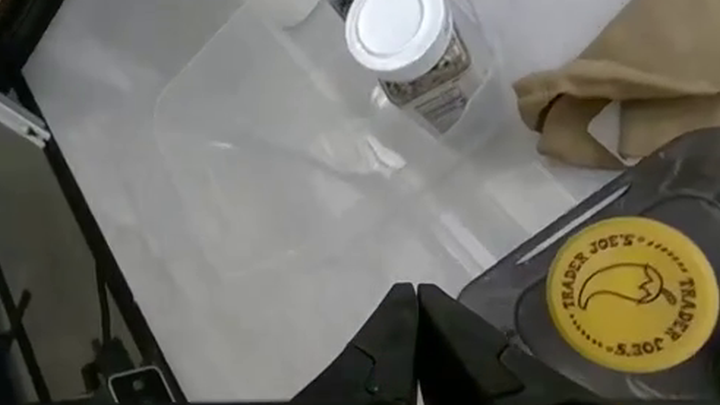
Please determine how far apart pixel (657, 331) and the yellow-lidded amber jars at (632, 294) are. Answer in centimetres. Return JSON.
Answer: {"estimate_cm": 1.2}
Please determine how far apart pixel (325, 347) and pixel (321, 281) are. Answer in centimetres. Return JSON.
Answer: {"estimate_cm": 4.5}
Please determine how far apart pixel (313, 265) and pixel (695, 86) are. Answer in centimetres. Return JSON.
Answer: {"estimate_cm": 24.4}
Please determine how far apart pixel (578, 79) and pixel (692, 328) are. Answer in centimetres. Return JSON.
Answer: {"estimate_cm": 13.2}
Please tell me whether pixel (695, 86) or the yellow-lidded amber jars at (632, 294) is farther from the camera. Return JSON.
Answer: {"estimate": "pixel (695, 86)"}
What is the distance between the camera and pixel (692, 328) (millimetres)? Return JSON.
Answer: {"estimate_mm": 135}
